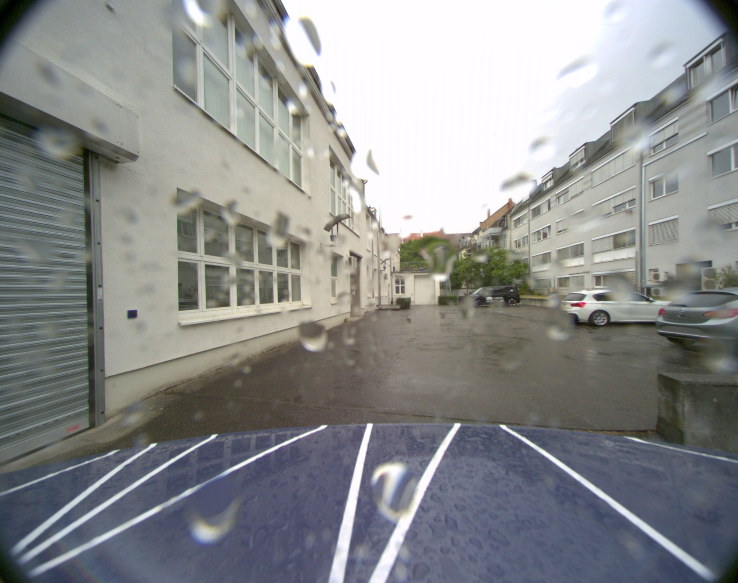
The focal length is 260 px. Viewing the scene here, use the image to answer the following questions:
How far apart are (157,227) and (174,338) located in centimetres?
167

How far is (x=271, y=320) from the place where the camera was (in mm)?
6440

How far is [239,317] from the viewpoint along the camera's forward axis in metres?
5.76

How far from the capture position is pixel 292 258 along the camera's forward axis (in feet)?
28.6

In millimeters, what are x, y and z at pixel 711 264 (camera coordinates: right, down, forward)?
(19006, -1692, 14446)

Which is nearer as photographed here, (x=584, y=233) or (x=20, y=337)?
(x=20, y=337)

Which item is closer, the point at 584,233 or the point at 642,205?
the point at 642,205

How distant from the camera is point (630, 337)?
9.95 m

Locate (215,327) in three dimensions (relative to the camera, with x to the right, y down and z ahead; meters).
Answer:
(-2.89, 0.62, 4.84)

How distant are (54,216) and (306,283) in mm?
6036

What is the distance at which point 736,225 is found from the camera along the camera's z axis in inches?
581

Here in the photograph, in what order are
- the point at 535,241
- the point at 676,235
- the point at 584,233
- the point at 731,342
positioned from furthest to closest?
the point at 535,241 → the point at 584,233 → the point at 676,235 → the point at 731,342

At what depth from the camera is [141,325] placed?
354 centimetres

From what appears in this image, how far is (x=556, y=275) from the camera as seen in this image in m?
28.7

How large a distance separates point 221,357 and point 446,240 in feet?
247

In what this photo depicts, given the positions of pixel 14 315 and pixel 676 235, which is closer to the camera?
pixel 14 315

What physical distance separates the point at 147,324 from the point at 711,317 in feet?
34.6

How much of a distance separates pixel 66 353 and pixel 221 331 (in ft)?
6.99

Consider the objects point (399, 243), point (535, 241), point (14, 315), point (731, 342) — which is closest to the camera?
point (14, 315)

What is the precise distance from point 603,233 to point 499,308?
11006mm

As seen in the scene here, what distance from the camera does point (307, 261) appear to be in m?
8.55

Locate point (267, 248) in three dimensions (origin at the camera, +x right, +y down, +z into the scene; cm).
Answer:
(-304, -136, 766)

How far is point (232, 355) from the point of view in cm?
518
